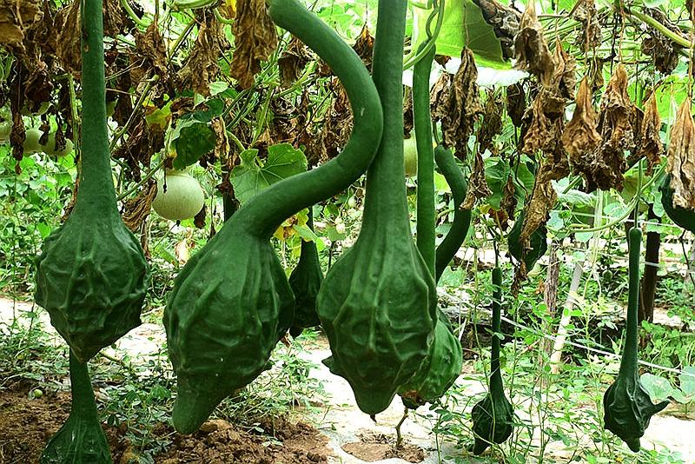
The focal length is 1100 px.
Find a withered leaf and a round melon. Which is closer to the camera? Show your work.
Withered leaf: at (461, 105), depth ≈ 167.5 cm
Round melon: at (178, 196), depth ≈ 274.6 cm
Comparison: 167.5 < 274.6
Answer: withered leaf
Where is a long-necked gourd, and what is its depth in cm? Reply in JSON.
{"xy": [445, 336], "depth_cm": 161.9}
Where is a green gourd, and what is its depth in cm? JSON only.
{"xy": [627, 382], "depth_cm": 241.8}
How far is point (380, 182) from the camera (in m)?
1.277
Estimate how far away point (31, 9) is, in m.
1.428
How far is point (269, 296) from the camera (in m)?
1.324
